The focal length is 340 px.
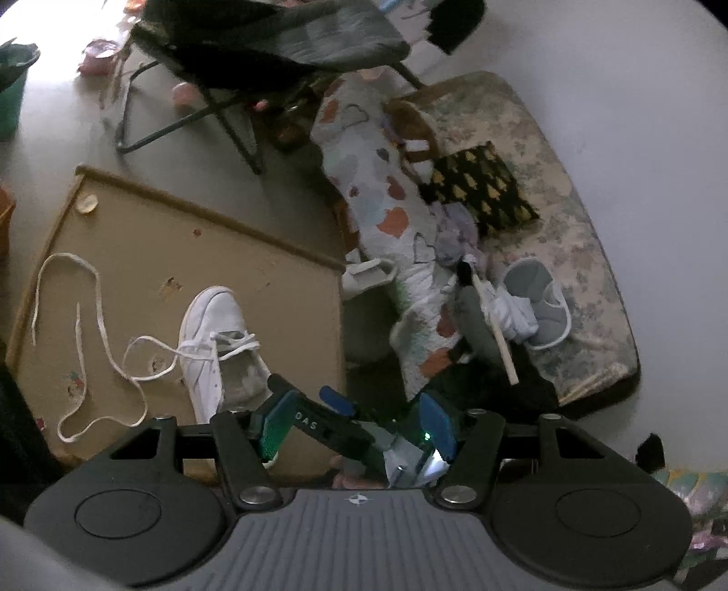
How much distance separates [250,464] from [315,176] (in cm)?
155.0

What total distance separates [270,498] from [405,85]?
87.61 inches

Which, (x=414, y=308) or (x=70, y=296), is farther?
(x=414, y=308)

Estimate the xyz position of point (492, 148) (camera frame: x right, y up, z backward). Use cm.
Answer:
(56.8, 71.5, -125.9)

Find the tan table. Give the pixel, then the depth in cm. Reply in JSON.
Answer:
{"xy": [136, 236], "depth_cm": 38.8}

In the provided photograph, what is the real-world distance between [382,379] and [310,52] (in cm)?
111.7

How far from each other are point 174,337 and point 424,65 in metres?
2.151

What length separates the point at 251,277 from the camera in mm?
504

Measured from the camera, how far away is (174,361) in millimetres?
374

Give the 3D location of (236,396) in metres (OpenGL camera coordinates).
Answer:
(-0.142, -0.093, -0.376)

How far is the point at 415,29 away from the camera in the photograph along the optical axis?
144.6 centimetres

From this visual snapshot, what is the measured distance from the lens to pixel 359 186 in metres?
1.090

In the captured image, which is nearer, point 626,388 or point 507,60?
point 626,388

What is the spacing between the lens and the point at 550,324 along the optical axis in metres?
1.091

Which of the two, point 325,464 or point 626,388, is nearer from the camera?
point 325,464

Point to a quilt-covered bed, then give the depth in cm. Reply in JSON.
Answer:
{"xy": [377, 218], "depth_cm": 103.8}

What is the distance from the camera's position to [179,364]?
0.382 m

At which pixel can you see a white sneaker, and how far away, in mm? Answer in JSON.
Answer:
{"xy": [218, 345], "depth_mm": 362}

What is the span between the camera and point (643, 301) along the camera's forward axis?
107.0 cm

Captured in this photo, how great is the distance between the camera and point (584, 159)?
1182mm
